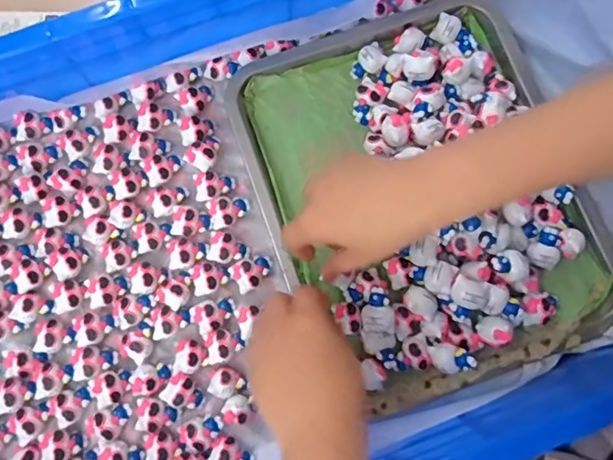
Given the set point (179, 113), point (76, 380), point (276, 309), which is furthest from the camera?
point (179, 113)

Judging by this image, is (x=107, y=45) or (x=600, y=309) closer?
(x=107, y=45)

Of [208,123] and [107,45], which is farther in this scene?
[208,123]

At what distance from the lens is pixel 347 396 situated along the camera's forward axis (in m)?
0.335

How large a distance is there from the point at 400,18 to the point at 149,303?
1.098 feet

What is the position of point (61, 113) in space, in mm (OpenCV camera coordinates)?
(-215, -103, 455)

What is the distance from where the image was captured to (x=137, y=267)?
0.447 m

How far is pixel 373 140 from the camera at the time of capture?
45.9cm

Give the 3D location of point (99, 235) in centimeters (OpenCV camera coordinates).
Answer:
(-17.5, 0.4, 44.7)

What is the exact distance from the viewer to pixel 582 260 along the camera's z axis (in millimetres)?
461

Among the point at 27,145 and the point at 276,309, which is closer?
the point at 276,309

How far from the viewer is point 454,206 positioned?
0.335m

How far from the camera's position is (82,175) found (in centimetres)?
46.1

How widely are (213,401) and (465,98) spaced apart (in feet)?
1.080

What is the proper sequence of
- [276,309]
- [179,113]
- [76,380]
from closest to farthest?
[276,309], [76,380], [179,113]

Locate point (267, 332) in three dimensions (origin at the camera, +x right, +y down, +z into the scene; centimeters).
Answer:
(-2.7, 6.7, 36.8)

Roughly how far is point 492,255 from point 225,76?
27.4 centimetres

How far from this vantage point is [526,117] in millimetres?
314

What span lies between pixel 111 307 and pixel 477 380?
30.1 centimetres

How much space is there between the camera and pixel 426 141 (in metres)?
0.445

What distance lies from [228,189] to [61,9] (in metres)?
0.282

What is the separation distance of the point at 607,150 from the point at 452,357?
0.641 ft

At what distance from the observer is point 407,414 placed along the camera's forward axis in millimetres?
428
